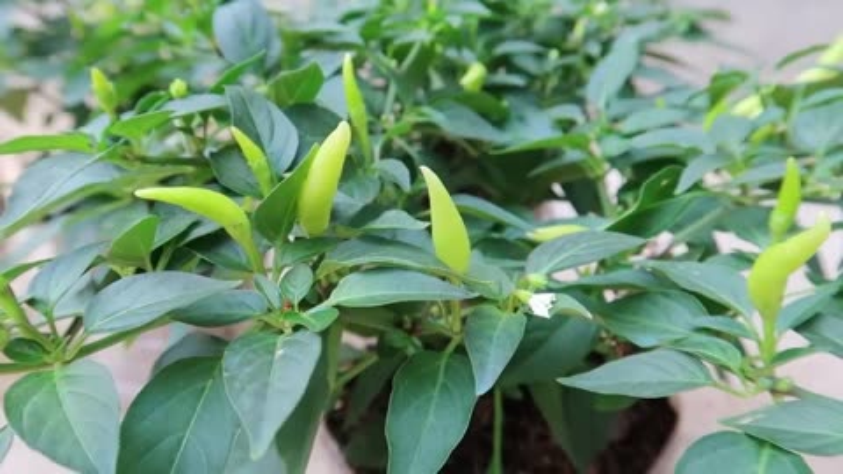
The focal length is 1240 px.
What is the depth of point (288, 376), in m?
0.299
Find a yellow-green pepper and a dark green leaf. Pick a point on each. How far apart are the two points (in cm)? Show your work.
Yellow-green pepper: at (324, 181), depth ≈ 34.4 cm
Dark green leaf: at (148, 299), depth ≈ 32.5 cm
Offset across the image ≈ 5.5 cm
Depth offset = 34.4 − 32.5 = 1.9 cm
Straight-line distance = √(offset across the image² + depth offset²) = √(5.5² + 1.9²) = 5.8 cm
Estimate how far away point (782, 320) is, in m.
0.361
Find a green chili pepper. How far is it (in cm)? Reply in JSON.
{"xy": [211, 211], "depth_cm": 34.1}
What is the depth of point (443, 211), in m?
0.346
